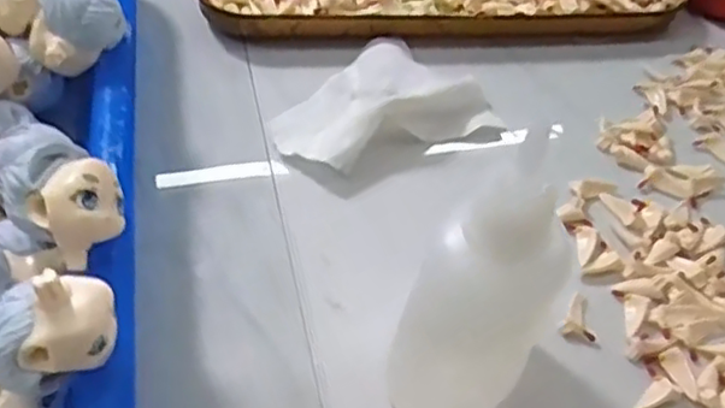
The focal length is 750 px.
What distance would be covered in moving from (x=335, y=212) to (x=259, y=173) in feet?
0.09

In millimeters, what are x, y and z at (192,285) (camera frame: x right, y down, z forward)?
(-49, 24, 217)

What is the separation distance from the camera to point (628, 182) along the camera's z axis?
25.6 centimetres

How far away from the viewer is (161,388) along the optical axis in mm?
197

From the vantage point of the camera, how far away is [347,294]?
0.722ft

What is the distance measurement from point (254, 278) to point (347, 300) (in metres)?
0.03

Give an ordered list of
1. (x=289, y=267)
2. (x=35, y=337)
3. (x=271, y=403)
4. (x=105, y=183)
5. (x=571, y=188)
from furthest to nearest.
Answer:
(x=571, y=188) → (x=289, y=267) → (x=271, y=403) → (x=105, y=183) → (x=35, y=337)

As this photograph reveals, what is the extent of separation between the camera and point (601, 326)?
222 mm

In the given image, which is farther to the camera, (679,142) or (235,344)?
(679,142)

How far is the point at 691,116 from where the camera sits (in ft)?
0.91

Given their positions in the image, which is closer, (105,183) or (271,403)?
(105,183)

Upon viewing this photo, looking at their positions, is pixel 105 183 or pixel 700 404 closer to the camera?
pixel 105 183

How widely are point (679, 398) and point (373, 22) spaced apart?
0.17 meters

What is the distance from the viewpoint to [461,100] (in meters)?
0.26

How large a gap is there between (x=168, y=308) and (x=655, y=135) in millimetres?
173

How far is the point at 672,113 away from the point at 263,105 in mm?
151

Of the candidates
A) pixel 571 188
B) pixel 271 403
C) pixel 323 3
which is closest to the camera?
pixel 271 403

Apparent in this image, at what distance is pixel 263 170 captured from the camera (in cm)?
24.5

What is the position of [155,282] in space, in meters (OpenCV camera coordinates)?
(-0.059, 0.022, 0.216)

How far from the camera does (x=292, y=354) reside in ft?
0.68

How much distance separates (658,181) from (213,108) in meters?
0.15

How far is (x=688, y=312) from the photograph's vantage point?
0.719 feet

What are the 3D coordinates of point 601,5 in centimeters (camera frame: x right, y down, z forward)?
(9.5, -7.9, 29.9)
